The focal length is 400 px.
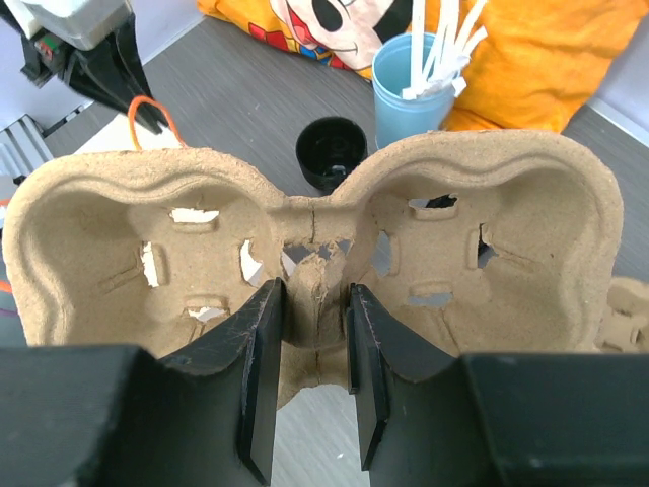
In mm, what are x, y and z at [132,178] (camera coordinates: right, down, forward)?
(-62, -21, 127)

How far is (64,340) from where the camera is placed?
14.4 centimetres

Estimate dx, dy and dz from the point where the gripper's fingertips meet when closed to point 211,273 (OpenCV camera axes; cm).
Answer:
(-4.7, -0.5, 2.4)

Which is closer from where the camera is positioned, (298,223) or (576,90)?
(298,223)

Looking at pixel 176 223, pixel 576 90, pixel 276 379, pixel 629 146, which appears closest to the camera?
pixel 276 379

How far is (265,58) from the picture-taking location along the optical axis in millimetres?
714

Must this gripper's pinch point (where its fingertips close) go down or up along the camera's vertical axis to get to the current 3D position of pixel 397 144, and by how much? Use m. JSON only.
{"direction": "up", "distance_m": 0.049}

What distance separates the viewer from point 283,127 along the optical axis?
2.171 ft

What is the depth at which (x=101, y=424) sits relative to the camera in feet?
0.103

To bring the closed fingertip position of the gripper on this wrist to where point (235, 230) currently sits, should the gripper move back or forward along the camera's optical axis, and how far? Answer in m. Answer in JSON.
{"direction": "forward", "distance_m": 0.020}

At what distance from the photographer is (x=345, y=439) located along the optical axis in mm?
499

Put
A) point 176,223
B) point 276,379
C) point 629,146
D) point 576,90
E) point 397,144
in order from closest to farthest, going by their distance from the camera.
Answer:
point 276,379, point 397,144, point 176,223, point 576,90, point 629,146

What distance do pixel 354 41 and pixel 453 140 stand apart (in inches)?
21.68

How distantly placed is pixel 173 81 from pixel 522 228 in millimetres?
734

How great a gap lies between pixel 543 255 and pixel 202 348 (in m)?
0.131

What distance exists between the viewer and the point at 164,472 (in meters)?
0.043

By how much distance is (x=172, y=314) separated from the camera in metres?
0.176

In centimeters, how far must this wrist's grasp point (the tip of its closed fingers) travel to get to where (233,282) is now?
4.5

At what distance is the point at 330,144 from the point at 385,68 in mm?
121

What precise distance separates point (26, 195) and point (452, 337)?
0.163 m

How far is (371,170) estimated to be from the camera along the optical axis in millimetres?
125

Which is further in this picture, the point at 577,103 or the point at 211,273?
the point at 577,103

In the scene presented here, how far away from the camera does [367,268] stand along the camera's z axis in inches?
6.07

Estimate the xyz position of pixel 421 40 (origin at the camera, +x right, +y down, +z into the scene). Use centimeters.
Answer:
(11.7, -25.0, 48.6)

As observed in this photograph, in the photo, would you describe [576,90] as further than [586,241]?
Yes

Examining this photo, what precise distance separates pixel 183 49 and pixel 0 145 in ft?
1.267

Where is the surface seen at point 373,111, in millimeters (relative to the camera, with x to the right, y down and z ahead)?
(78, -215, 646)
